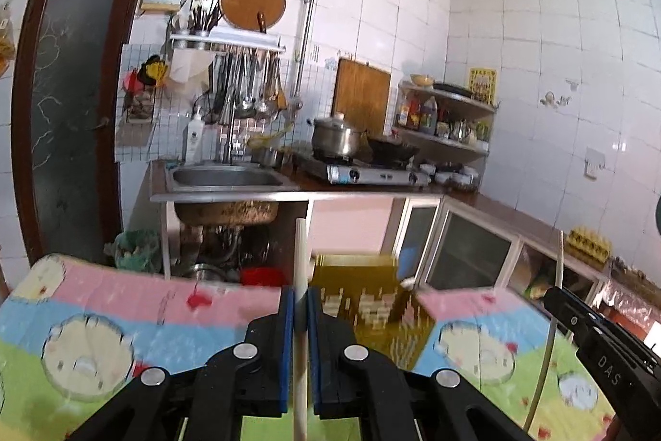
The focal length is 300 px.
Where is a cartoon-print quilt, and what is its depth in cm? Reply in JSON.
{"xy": [77, 328], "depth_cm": 31.4}
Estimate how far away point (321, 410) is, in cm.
6.4
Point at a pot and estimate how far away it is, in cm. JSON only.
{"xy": [335, 138], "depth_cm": 136.2}
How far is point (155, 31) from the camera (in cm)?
110.0
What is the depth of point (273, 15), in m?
1.315
